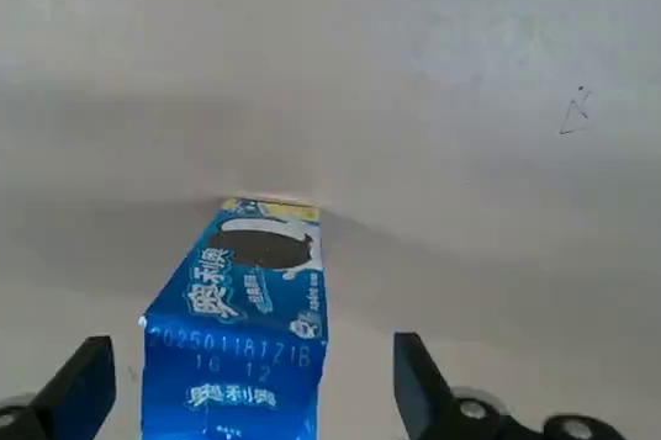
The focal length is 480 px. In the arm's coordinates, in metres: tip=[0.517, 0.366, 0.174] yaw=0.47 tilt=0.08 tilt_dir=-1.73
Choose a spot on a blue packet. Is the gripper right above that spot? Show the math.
Blue packet: pixel (238, 342)
Spot straight below the gripper: (258, 333)
Error right in the image ≈ -0.007 m
Error up in the image ≈ 0.000 m
Image right, in the arm's axes = (cos(yaw), sin(yaw)) = (cos(0.47), sin(0.47)) = (0.892, 0.453)
Image up, in the arm's axes = (-sin(yaw), cos(yaw)) = (-0.453, 0.892)
Move = error right * image right + error up * image up = -0.007 * (0.892, 0.453) + 0.000 * (-0.453, 0.892) = (-0.006, -0.003) m
Target = tip + move = (0.517, 0.366) + (-0.006, -0.003) = (0.511, 0.363) m
Length of the move = sqrt((-0.006)^2 + (-0.003)^2) = 0.007 m
Lined up (within 0.02 m)? 0.007 < 0.02, so yes
